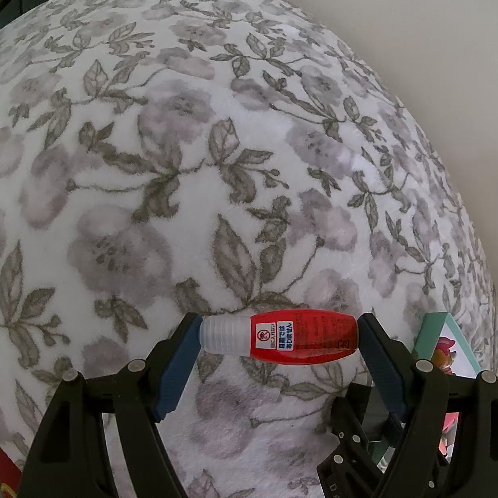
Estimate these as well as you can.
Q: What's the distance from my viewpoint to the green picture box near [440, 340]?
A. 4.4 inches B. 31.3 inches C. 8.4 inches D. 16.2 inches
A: C
